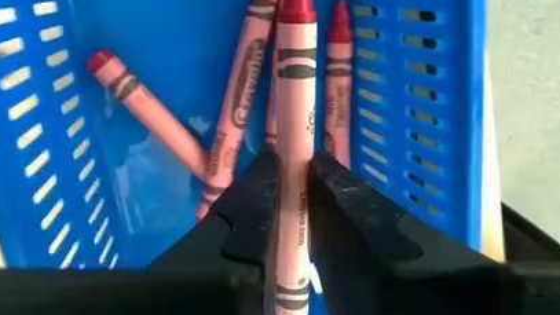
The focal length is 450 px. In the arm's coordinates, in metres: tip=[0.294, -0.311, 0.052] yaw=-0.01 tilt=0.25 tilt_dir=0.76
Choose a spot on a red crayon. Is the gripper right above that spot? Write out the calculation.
Red crayon: pixel (292, 91)
Going straight down, the gripper lands at: (267, 133)
Gap right in the image ≈ -0.005 m (as if seen from straight overhead; perspective puts the point's pixel right of the landing spot)
Gap up in the image ≈ 0.023 m
Image right, in the arm's axes = (cos(yaw), sin(yaw)) = (cos(-0.01), sin(-0.01)) = (1.000, -0.010)
Image up, in the arm's axes = (-sin(yaw), cos(yaw)) = (0.010, 1.000)
Move = gap right * image right + gap up * image up = -0.005 * (1.000, -0.010) + 0.023 * (0.010, 1.000) = (-0.005, 0.023) m
Goal = tip + move = (0.294, -0.311) + (-0.005, 0.023) = (0.289, -0.288) m
Distance to move = sqrt((-0.005)^2 + 0.023^2) = 0.024 m
Lined up (within 0.02 m)? 0.024 >= 0.02, so no
